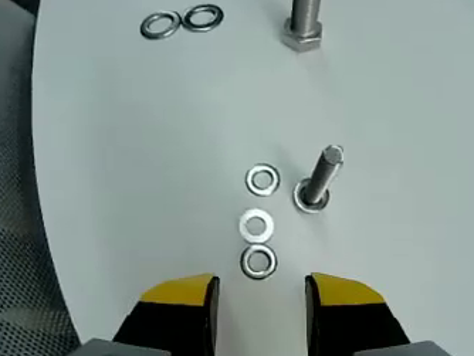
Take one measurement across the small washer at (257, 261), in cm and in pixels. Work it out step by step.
True size ≈ 1.9 cm
Opposite edges: (240, 261), (276, 261)
Apparent size = 276 − 240 = 36 px
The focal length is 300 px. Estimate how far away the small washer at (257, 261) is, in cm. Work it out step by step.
Depth = focal length × true size / apparent size = 300 × 1.9 / 36 = 15.8 cm
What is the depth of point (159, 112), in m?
0.195
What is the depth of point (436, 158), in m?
0.173
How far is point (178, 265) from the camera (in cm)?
15.1
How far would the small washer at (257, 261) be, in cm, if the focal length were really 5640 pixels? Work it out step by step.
Depth = focal length × true size / apparent size = 5640 × 1.9 / 36 = 297.7 cm
